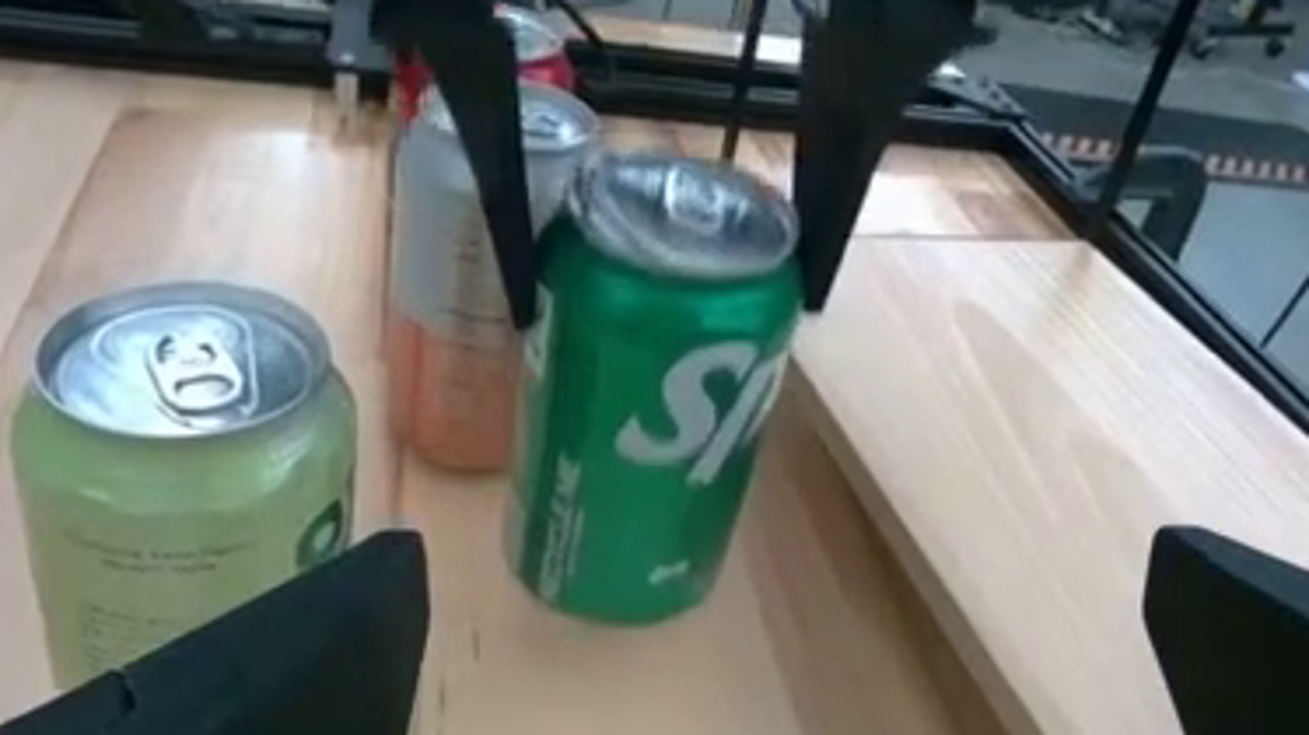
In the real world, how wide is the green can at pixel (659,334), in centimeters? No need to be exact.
roughly 6 cm
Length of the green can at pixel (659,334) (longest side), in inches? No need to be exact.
roughly 5 in
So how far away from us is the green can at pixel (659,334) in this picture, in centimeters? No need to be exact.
roughly 26 cm
